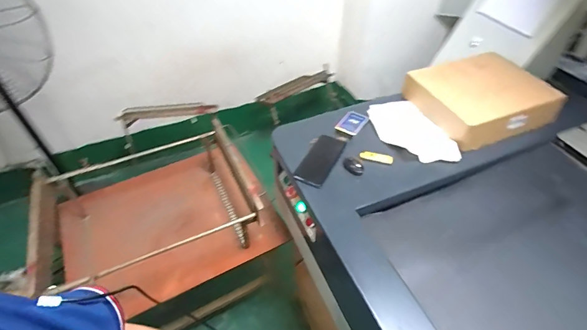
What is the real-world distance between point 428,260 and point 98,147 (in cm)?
169.7

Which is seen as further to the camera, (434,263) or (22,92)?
(22,92)

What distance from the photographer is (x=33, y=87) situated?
1154mm

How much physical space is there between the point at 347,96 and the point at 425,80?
3.859ft

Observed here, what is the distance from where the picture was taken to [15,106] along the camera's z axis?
1.24m

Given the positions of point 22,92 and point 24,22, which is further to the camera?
point 22,92

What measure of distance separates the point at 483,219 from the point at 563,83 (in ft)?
2.09

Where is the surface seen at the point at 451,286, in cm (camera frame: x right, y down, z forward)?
(34.1, 26.3, 74.9)

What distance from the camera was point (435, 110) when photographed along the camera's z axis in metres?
0.92

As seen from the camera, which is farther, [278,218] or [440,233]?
[278,218]

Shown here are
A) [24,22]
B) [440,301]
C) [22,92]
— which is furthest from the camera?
[22,92]

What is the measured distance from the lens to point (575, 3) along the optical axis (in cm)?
95.4

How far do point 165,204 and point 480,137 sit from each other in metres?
1.01

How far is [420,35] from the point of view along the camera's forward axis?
2.03m

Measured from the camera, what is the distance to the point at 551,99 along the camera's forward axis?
3.027 feet

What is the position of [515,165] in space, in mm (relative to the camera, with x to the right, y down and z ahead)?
(568, 1, 887)

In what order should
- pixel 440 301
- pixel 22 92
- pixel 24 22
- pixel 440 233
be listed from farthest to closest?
pixel 22 92 → pixel 24 22 → pixel 440 233 → pixel 440 301

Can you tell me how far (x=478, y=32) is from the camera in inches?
45.82

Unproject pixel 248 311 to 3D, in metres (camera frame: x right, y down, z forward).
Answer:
(-0.184, 0.594, 1.410)

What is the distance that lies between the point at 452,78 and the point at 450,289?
0.57 meters

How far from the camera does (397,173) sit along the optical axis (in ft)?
2.75

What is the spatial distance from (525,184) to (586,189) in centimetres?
12.8

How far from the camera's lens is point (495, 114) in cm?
87.2
